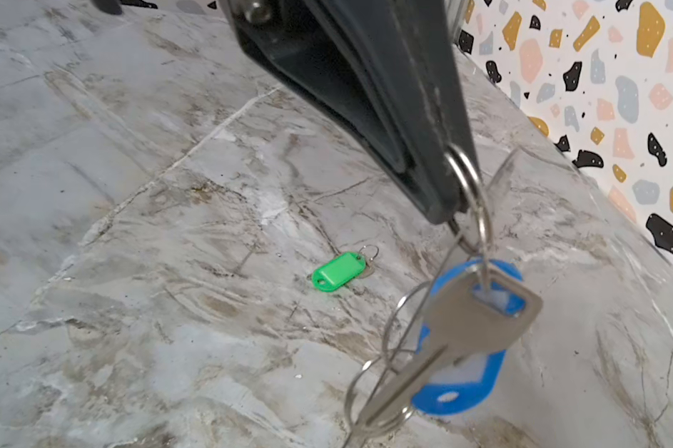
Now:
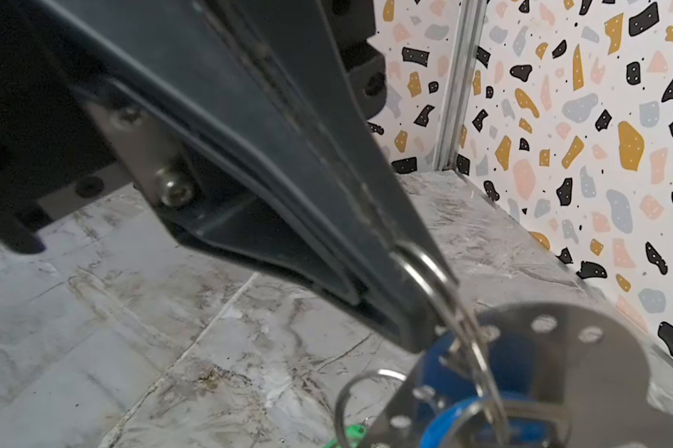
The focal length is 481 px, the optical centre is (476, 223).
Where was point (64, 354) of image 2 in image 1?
[45, 143]
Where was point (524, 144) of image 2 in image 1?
[536, 22]
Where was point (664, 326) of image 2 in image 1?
[653, 217]
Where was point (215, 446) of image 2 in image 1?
[211, 249]
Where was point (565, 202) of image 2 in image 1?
[571, 87]
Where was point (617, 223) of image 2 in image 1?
[622, 112]
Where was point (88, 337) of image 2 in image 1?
[71, 131]
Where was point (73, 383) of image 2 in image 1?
[56, 171]
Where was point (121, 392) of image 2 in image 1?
[109, 186]
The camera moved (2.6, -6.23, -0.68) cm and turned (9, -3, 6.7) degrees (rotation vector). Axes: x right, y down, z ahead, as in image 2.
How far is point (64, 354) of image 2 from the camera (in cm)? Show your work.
In image 1: (45, 143)
Lens distortion: small, but non-square pixels can throw off triangulation
Depth by eye ≈ 40.1 cm
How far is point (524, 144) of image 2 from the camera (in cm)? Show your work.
In image 1: (536, 22)
Lens distortion: small, but non-square pixels can throw off triangulation
Depth by eye ≈ 78.6 cm
